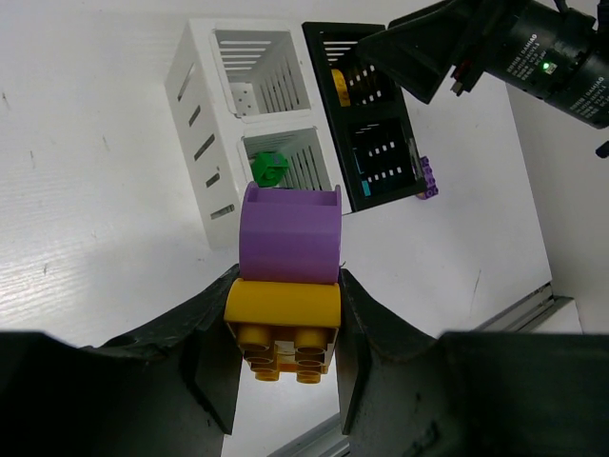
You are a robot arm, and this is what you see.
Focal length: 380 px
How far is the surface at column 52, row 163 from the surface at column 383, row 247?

41.0 cm

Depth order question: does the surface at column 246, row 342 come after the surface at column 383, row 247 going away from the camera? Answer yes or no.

no

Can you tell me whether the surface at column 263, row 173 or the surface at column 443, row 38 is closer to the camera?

the surface at column 443, row 38

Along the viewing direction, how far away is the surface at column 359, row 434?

7.2 cm

